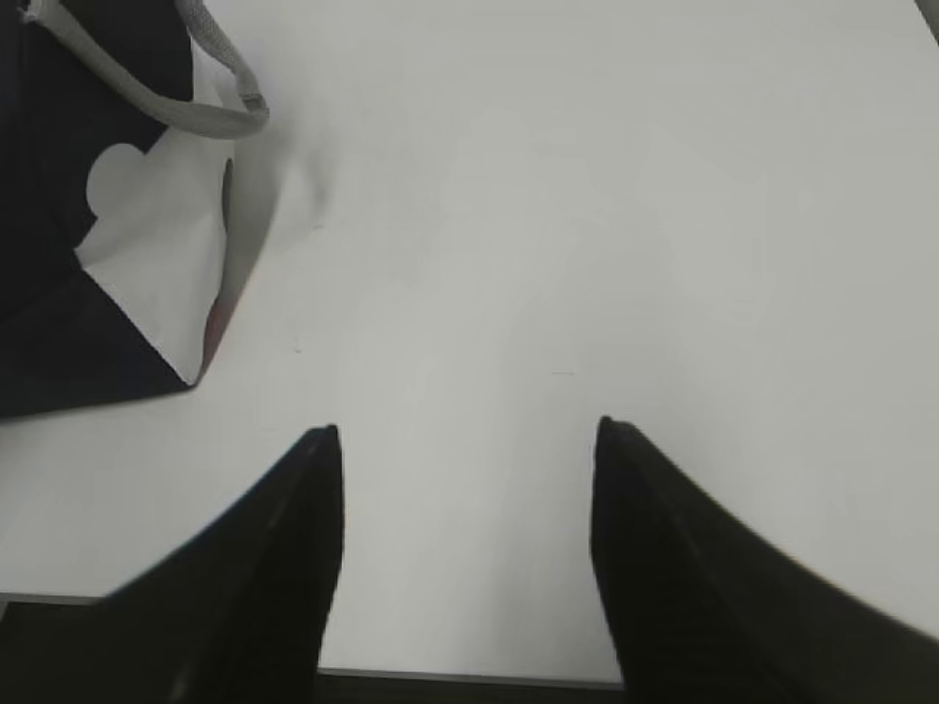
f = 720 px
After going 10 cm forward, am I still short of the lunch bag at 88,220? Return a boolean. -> True
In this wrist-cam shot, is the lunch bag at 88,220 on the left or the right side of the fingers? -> left
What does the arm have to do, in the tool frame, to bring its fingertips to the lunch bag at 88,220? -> Left 17.5 cm, down 2.4 cm, forward 24.0 cm
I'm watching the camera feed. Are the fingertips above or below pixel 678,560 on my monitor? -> Above
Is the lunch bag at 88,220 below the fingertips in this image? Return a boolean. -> False
